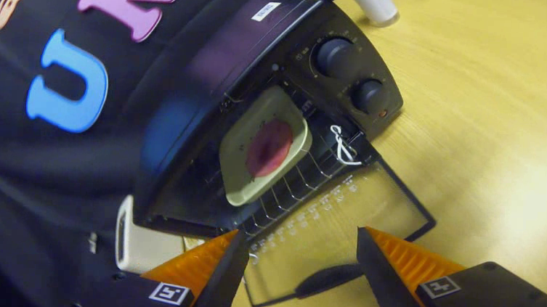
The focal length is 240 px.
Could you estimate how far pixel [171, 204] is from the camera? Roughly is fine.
12 in
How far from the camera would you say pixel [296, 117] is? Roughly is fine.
11 in
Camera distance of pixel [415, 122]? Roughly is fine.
10 in
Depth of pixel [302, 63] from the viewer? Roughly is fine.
7 in
